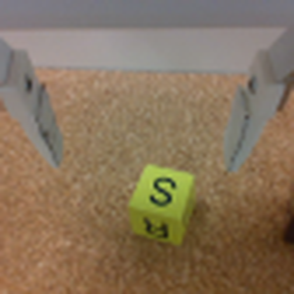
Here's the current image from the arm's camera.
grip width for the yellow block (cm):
3.4
